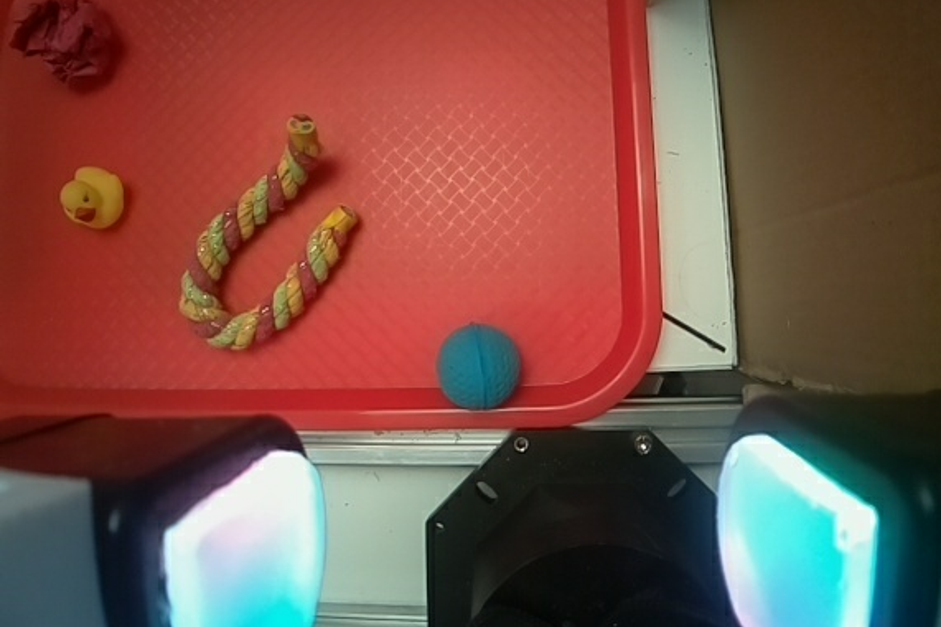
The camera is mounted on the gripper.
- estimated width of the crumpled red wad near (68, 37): 2.1 inches
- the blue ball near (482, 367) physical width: 1.5 inches
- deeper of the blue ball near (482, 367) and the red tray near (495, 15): The red tray
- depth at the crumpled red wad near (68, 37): 11.0 inches
